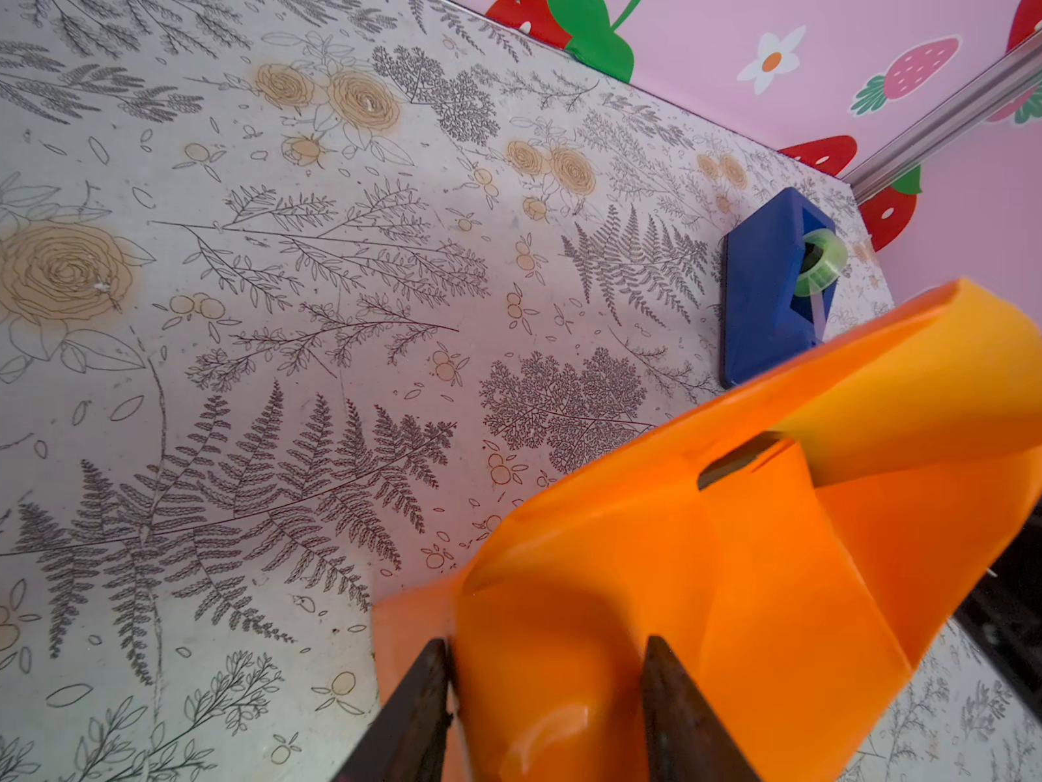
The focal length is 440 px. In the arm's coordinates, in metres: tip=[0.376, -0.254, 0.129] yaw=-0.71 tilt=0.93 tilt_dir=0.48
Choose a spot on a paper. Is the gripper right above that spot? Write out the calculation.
Paper: at (718, 610)
Spot straight below the gripper: (542, 663)
Offset right in the picture ~ 0.050 m
Offset up in the picture ~ 0.008 m
Picture right, in the arm's axes = (cos(yaw), sin(yaw)) = (cos(-0.71), sin(-0.71)) = (0.758, -0.652)
Picture up, in the arm's axes = (-sin(yaw), cos(yaw)) = (0.652, 0.758)
Move = offset right * picture right + offset up * picture up = 0.050 * (0.758, -0.652) + 0.008 * (0.652, 0.758) = (0.043, -0.027) m
New position = tip + move = (0.376, -0.254) + (0.043, -0.027) = (0.419, -0.281) m
Length of the move = sqrt(0.043**2 + (-0.027)**2) = 0.051 m
Lined up (within 0.02 m)? 0.051 >= 0.02, so no
